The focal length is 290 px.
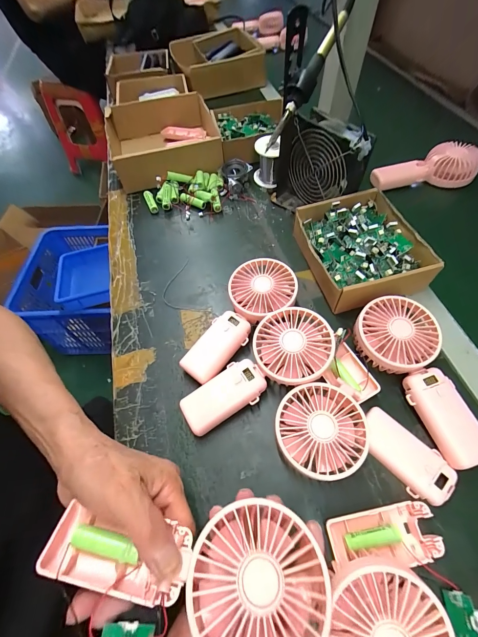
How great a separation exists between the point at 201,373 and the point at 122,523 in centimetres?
17.1

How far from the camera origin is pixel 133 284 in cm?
43.3

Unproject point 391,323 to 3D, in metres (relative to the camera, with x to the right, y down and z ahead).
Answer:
(0.173, 0.006, 0.324)

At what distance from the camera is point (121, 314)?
0.408 meters

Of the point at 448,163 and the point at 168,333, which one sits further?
the point at 448,163

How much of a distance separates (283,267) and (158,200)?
11.31 inches

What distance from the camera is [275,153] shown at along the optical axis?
489mm

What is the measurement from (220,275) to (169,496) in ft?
0.982

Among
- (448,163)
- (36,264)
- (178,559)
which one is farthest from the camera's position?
(36,264)

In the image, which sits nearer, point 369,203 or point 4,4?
point 369,203

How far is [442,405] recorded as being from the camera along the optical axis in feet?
0.960

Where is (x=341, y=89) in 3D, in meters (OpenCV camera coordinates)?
(0.160, -0.357, 0.445)

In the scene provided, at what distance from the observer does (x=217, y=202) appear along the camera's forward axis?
1.625ft

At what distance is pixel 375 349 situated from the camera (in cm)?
31.8

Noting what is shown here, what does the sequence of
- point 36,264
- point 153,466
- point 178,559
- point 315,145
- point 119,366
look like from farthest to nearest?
point 36,264
point 315,145
point 119,366
point 153,466
point 178,559

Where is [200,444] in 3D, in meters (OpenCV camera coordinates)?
(-0.043, 0.140, 0.317)

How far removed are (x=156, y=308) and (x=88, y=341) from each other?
0.770 m

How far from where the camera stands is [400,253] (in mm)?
376

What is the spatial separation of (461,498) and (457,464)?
0.030m

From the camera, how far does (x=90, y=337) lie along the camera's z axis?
1014mm

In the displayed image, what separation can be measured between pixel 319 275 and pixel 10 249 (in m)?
1.095

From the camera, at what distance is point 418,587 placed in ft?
0.677

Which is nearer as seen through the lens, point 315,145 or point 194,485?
point 194,485
